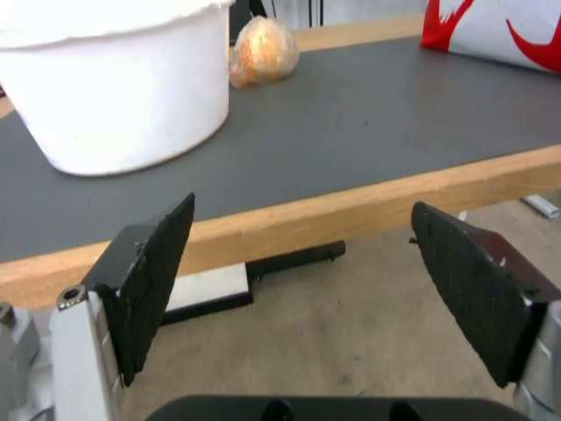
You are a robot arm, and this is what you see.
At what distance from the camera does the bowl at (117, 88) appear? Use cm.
Around 22.0 centimeters.

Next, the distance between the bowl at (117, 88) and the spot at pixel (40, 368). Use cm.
Around 19.0 centimeters.

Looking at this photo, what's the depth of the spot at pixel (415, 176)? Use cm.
Around 22.7 centimeters.

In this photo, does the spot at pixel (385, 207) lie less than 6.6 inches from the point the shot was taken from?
No.

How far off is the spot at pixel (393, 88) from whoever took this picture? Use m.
Around 0.363 meters.

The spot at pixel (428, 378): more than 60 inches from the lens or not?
No.

